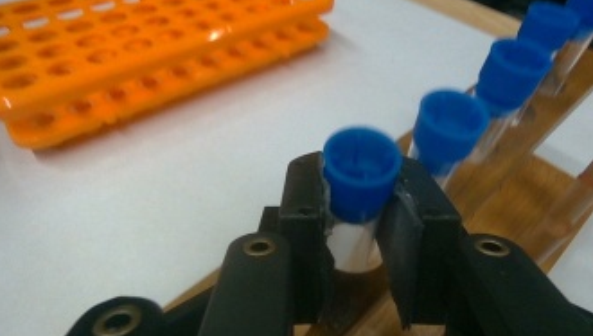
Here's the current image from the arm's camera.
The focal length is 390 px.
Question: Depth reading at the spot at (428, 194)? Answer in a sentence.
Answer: It's about 0.078m away.

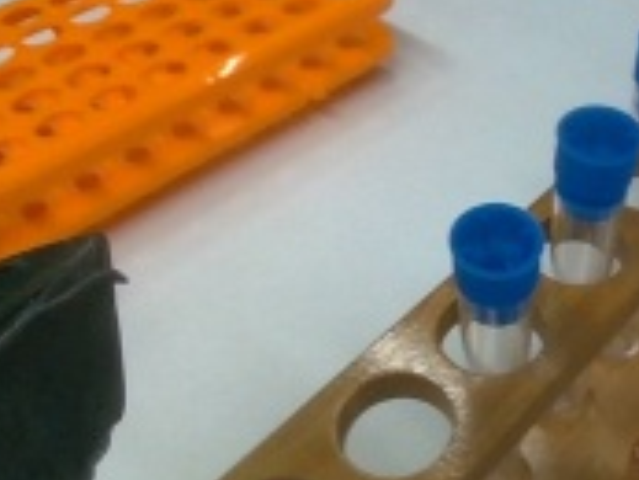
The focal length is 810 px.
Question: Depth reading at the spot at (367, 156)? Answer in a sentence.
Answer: It's about 0.346m away.

